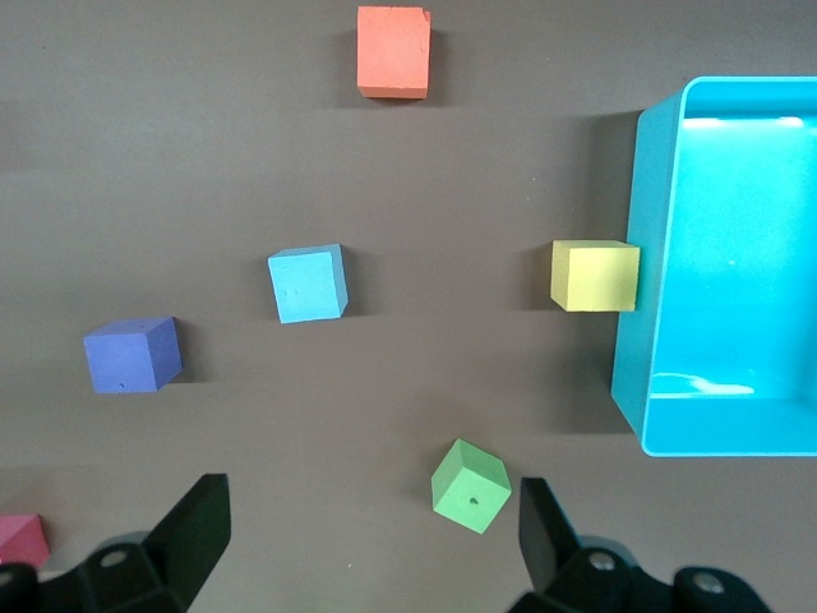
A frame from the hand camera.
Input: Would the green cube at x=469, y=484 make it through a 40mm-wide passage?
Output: No.
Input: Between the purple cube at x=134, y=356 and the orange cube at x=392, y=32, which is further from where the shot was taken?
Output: The purple cube.
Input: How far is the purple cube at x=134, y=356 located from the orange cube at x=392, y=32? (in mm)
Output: About 378mm.
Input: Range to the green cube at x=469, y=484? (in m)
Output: About 0.507m.
